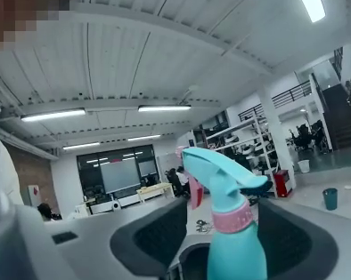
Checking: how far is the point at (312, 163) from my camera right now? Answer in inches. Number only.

94.5

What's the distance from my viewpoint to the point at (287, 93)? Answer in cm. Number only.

640.5

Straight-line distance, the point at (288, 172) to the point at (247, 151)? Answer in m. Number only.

1.153

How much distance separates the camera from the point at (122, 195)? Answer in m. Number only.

6.410

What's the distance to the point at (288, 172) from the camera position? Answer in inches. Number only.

91.0

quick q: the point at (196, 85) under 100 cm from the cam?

nope

